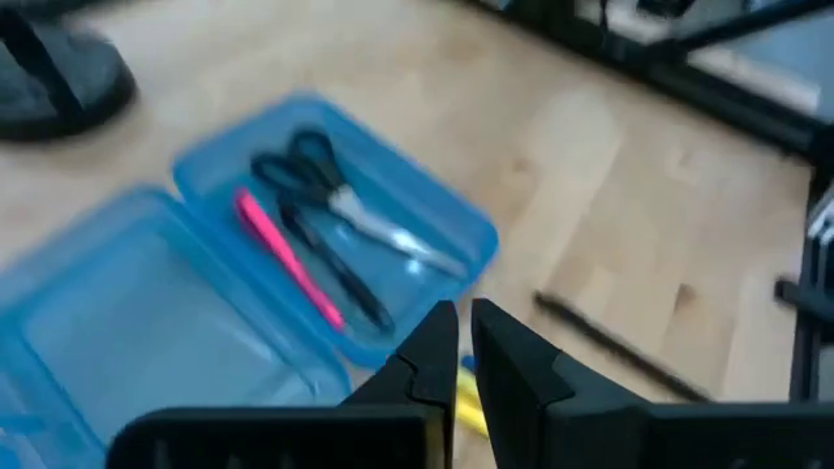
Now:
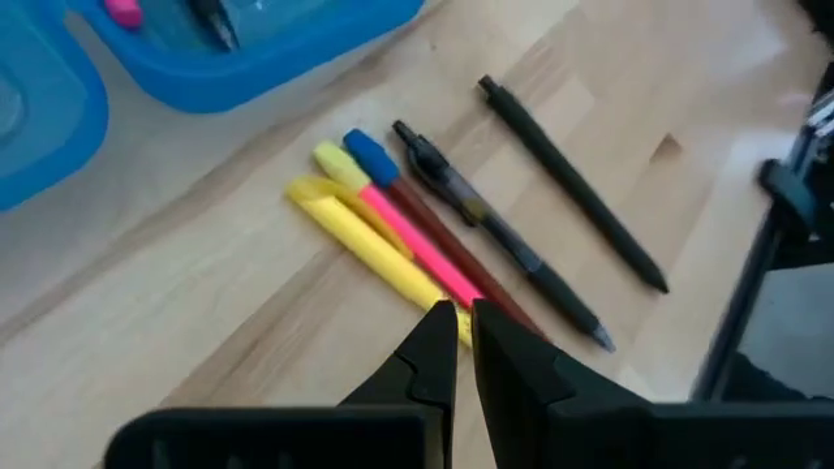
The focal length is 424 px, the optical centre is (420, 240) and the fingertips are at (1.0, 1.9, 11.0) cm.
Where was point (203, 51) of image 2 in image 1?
[377, 333]
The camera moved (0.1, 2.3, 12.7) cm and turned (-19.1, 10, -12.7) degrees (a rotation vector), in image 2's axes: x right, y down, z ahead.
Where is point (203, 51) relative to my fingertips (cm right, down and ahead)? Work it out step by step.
Same point in image 1: (377, 333)
Lens distortion: small
With the camera's turn undone = (377, 333) rotated by (19.1, -10, 12.7) degrees = (297, 171)
Parallax in y = 171 - 51 = 120 px
Pixels from centre = 171 - 240 = -69 px
Depth = (focal length · move down - pixels from centre · move ahead) / parallax = (424 · 2.3 - (-69) · 12.7) / 120 = (975.2 - (-876.3)) / 120 = 1851.5 / 120 = 15.4 cm
Right of the camera ≈ -8.0 cm
Down from the camera ≈ -7.0 cm
Offset = (right, down, depth) - fingertips = (-8.0, -7.0, 15.4) - (1.0, 1.9, 11.0) = (-9.0, -8.9, 4.4) cm
If I closed now, would that point be between the fingertips? no
